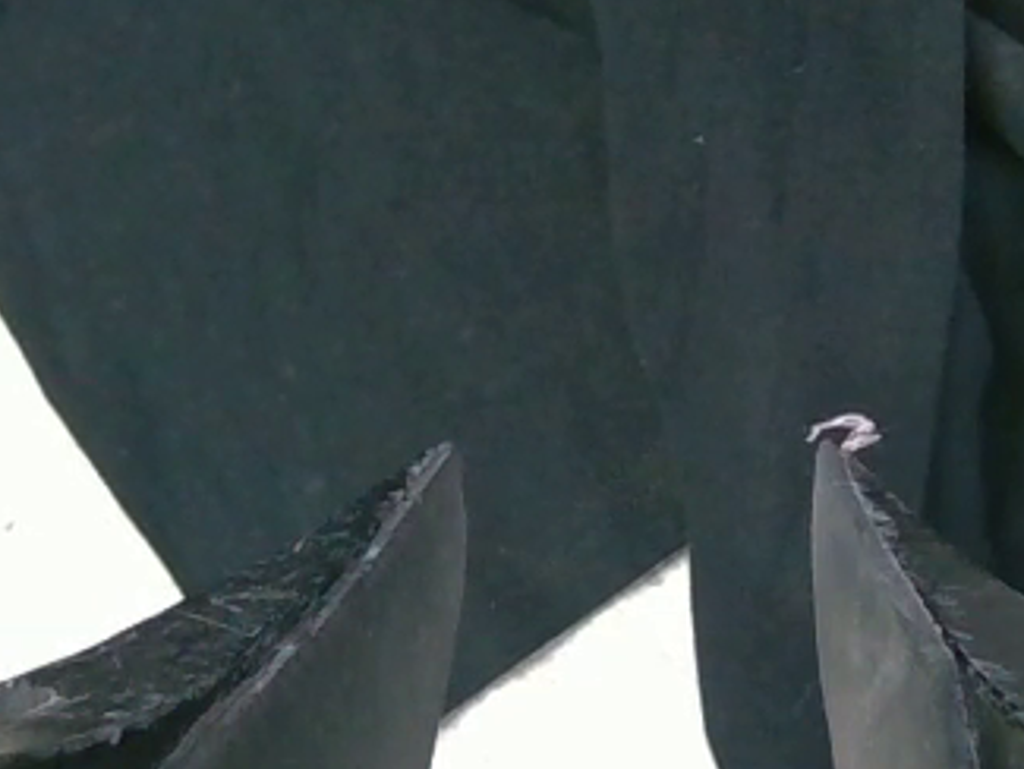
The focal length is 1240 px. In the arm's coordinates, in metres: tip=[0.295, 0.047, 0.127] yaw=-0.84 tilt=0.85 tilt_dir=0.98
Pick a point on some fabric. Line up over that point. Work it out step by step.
Fabric: pixel (411, 11)
Going straight down, the gripper lands at: (757, 408)
Offset right in the picture ≈ -0.088 m
Offset up in the picture ≈ 0.080 m
Picture right, in the arm's axes = (cos(yaw), sin(yaw)) = (cos(-0.84), sin(-0.84)) = (0.667, -0.745)
Picture up, in the arm's axes = (-sin(yaw), cos(yaw)) = (0.745, 0.667)
Move = offset right * picture right + offset up * picture up = -0.088 * (0.667, -0.745) + 0.080 * (0.745, 0.667) = (0.001, 0.119) m
New position = tip + move = (0.295, 0.047) + (0.001, 0.119) = (0.296, 0.166) m
Length of the move = sqrt(0.001^2 + 0.119^2) = 0.119 m
Lined up before the move (within 0.02 m)? 0.119 >= 0.02, so no
